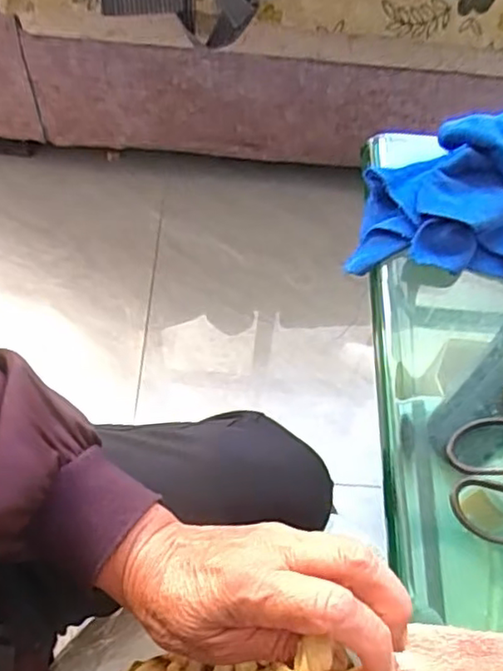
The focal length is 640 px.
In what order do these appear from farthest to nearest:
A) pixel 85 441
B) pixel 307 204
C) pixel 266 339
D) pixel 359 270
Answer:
pixel 307 204, pixel 266 339, pixel 359 270, pixel 85 441

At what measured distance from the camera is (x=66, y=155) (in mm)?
1213

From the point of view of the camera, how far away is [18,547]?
0.31 m

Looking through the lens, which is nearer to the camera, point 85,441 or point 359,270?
point 85,441

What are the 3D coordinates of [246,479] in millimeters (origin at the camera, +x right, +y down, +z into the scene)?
(-4, 98, 412)

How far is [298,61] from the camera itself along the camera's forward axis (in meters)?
0.99

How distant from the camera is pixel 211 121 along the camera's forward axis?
1077mm

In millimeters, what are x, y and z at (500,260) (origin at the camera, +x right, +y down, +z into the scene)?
(208, -57, 552)

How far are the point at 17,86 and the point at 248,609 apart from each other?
98.8 centimetres

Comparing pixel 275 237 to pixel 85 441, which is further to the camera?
pixel 275 237

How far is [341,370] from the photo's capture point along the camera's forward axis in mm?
1023

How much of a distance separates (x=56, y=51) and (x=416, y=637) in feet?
3.08

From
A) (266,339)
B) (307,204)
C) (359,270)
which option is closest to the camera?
(359,270)

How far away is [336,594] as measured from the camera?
245mm

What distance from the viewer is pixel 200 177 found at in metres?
1.20

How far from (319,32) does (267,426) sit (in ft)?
2.19

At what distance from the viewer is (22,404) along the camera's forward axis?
1.041 feet

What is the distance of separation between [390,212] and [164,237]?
604 millimetres

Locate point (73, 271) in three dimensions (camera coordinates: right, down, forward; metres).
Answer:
(-0.296, -0.095, 1.078)

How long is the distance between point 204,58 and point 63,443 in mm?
800

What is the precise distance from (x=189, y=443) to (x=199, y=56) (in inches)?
28.61

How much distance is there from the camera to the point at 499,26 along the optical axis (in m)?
0.92

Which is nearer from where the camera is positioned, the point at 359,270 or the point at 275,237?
the point at 359,270
